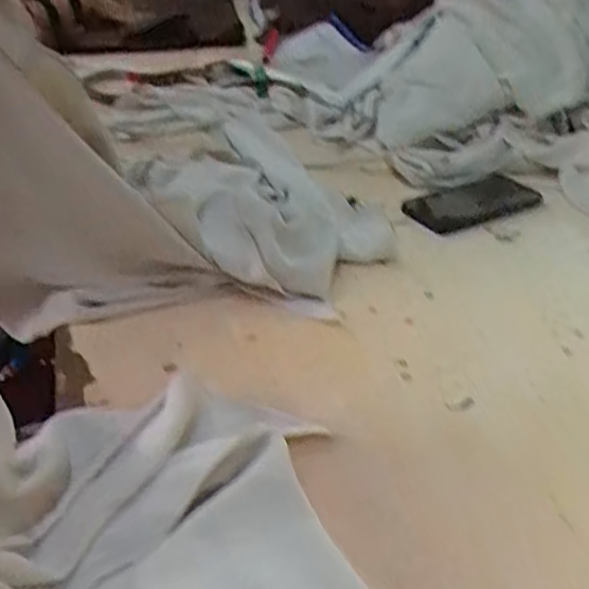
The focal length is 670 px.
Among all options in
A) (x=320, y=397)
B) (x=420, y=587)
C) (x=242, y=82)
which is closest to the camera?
(x=420, y=587)

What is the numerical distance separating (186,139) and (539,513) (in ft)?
2.100

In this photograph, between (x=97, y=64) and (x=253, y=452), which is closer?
(x=253, y=452)

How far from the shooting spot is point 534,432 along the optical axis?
48.2cm

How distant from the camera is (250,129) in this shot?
88.2 cm

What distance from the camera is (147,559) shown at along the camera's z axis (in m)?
0.374

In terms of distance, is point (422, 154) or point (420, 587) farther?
point (422, 154)

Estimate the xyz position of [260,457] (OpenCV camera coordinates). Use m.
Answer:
(-0.022, 0.104, 0.424)

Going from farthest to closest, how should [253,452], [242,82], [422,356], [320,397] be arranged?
[242,82] → [422,356] → [320,397] → [253,452]

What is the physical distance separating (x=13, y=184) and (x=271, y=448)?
420 mm

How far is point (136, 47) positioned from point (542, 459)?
0.904 metres

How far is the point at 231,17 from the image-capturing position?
1.184 m

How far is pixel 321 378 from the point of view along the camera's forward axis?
512mm

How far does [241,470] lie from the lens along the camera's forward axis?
1.373 feet

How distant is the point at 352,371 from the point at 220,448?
0.430 feet

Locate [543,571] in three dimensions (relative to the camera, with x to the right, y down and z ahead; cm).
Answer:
(14.5, 16.1, 38.7)

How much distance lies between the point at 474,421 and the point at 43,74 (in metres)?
0.401

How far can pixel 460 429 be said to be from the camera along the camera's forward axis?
0.482 m

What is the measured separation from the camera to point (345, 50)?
1.101 meters

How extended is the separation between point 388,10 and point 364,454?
3.165 feet

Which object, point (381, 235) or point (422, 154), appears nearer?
point (381, 235)

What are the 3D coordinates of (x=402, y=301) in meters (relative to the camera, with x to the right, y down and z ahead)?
(0.097, 0.006, 0.605)

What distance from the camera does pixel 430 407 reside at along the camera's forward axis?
498 mm
